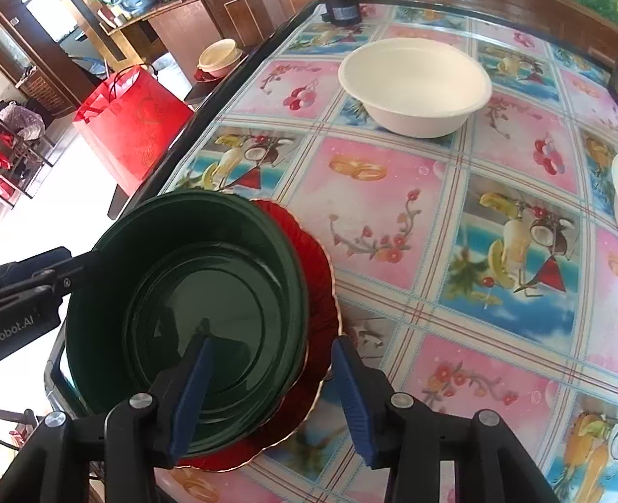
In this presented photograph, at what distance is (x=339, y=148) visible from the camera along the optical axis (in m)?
0.282

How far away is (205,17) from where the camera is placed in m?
1.029

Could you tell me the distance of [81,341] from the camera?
0.167 meters

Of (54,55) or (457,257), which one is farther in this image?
(54,55)

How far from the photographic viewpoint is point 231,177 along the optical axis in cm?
29.8

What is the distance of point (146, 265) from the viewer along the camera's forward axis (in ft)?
0.709

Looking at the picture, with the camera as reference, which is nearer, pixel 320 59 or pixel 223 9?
pixel 320 59

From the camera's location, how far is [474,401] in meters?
0.166

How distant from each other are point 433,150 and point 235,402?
26.5 cm

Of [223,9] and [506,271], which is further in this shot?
[223,9]

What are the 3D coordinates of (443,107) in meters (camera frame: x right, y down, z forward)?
(0.146, -0.151, 0.277)

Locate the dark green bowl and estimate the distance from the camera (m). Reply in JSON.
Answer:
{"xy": [195, 314], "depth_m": 0.206}

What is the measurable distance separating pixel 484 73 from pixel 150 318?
36.9 centimetres

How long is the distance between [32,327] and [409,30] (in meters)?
0.547

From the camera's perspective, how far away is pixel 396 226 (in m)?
0.235

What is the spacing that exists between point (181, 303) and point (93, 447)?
0.537 feet

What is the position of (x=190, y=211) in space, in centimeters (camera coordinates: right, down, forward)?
(-8.2, -2.8, 20.0)

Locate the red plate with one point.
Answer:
[314,284]

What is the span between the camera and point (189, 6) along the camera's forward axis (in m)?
0.975
